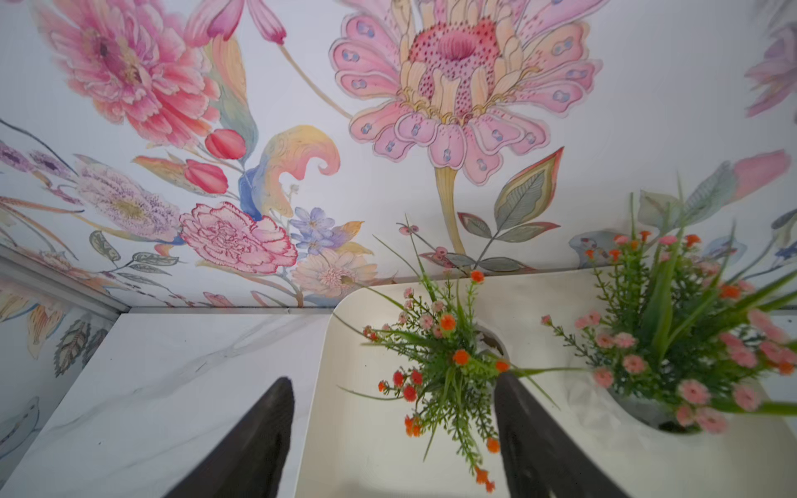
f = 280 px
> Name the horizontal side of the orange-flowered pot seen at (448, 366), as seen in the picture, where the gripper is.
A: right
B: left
B: left
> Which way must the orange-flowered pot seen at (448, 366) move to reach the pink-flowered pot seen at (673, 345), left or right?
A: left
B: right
B: right
